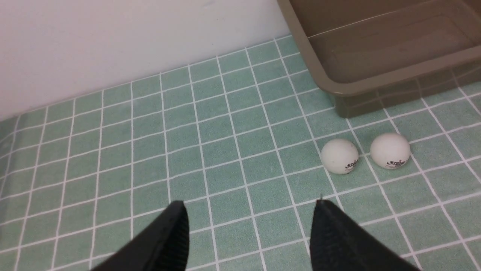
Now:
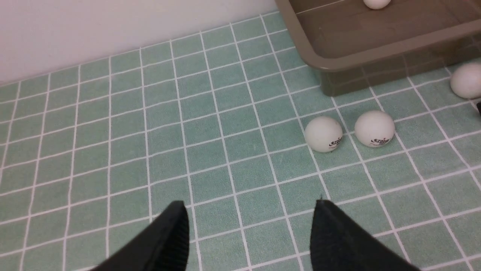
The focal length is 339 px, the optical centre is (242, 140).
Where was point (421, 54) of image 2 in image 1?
[434, 76]
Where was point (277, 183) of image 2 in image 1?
[294, 205]
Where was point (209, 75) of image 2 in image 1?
[226, 99]
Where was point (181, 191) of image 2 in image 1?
[201, 212]
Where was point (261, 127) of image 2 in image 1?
[277, 149]
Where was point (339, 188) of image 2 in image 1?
[356, 210]
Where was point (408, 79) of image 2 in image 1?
[422, 100]
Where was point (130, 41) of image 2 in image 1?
[151, 66]
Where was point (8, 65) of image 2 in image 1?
[36, 92]
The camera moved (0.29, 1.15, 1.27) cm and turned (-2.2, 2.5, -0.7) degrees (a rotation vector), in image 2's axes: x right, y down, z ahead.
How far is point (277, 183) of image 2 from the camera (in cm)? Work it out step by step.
Same point in image 1: (294, 205)
Lens distortion: small
Corrected for the turn = (294, 205) rotated by (2.2, -2.5, 0.7) degrees = (278, 192)
Shift in y = 192 - 183 = 9 px, too small to triangulate
Estimated depth ≈ 37.3 cm
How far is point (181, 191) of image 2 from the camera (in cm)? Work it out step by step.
Same point in image 1: (201, 212)
Lens distortion: small
Corrected for the turn = (201, 212) rotated by (2.2, -2.5, 0.7) degrees = (185, 198)
Shift in y = 198 - 191 = 7 px, too small to triangulate
Estimated depth ≈ 38.5 cm
